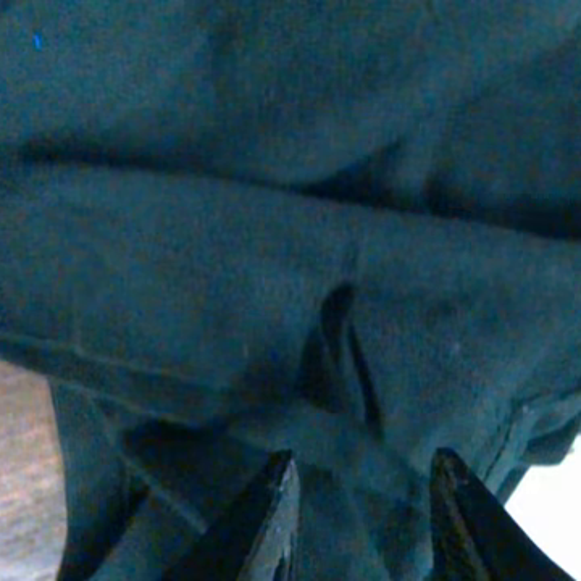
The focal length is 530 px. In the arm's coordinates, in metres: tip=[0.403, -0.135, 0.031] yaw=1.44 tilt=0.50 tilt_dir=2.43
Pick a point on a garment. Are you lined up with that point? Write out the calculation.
Garment: at (370, 233)
Where the gripper would land: (326, 426)
Offset right in the image ≈ 0.010 m
Offset up in the image ≈ 0.046 m
Image right, in the arm's axes = (cos(yaw), sin(yaw)) = (cos(1.44), sin(1.44)) = (0.130, 0.991)
Image up, in the arm's axes = (-sin(yaw), cos(yaw)) = (-0.991, 0.130)
Move = offset right × image right + offset up × image up = 0.010 × (0.130, 0.991) + 0.046 × (-0.991, 0.130) = (-0.044, 0.016) m
New position = tip + move = (0.403, -0.135) + (-0.044, 0.016) = (0.359, -0.119) m
Distance to move = √((-0.044)² + 0.016²) = 0.047 m
Lined up (within 0.02 m)? 0.047 ≥ 0.02, so no
